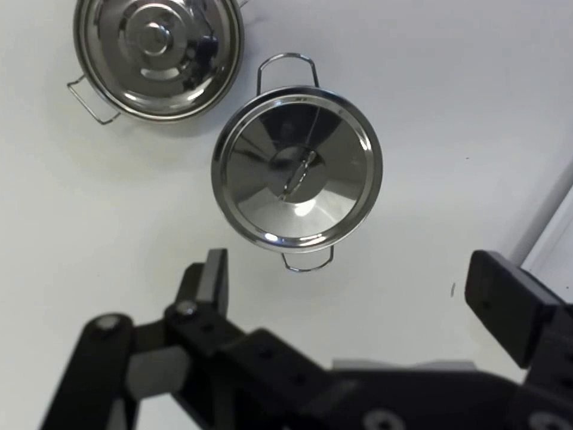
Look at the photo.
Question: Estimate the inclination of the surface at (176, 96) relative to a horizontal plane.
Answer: about 7°

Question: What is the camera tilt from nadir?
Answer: about 18°

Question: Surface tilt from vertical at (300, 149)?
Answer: about 85°

